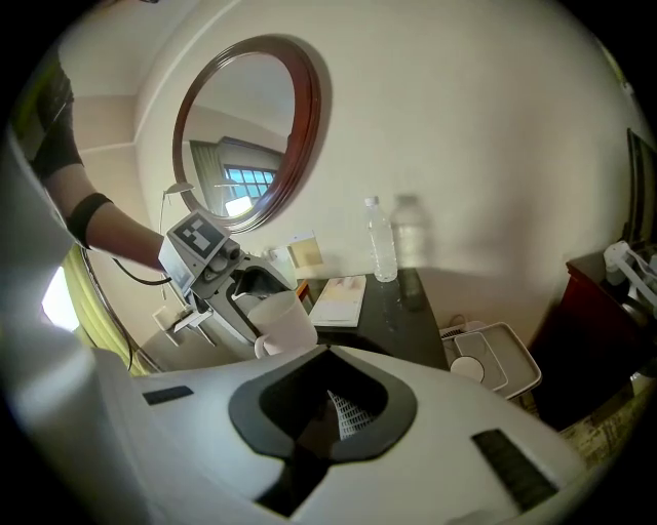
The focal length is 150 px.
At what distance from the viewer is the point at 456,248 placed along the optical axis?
37.5 centimetres

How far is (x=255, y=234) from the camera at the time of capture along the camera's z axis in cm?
55.3

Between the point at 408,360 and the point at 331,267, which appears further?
the point at 331,267

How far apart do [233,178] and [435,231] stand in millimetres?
702

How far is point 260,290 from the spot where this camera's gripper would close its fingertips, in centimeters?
20.4

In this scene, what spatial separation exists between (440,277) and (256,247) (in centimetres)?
67.0

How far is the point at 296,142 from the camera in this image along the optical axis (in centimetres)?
34.9

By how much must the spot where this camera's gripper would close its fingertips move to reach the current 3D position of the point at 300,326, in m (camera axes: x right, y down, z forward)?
(-0.038, 0.035, 0.106)

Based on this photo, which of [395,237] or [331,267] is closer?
[395,237]

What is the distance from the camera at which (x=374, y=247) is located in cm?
38.6

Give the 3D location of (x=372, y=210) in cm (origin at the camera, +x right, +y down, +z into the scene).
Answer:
(9.7, -13.2, 34.8)

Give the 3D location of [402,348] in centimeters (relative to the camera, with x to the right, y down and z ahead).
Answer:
(11.8, 13.6, 22.5)

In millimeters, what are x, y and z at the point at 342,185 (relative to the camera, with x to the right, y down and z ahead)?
(30, -224, 397)

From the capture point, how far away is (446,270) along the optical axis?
40.8 centimetres

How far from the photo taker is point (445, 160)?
292 mm

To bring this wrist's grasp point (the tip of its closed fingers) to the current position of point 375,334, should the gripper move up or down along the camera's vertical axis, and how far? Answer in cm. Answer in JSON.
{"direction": "down", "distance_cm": 7.5}

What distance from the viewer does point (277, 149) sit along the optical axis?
38.4cm

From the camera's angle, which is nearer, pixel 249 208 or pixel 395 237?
pixel 395 237

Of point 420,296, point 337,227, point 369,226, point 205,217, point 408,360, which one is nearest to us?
point 205,217

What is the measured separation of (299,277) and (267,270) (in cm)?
32.7

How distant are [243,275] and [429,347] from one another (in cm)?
32.3

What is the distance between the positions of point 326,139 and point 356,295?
1.383ft

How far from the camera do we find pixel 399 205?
377 mm

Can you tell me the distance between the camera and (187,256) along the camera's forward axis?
137 millimetres

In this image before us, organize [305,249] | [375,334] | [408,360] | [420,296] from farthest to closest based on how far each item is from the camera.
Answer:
[305,249], [420,296], [375,334], [408,360]

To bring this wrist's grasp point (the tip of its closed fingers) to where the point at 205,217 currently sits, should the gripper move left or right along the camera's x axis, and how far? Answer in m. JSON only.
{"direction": "left", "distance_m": 0.164}

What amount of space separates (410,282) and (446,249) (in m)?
0.157
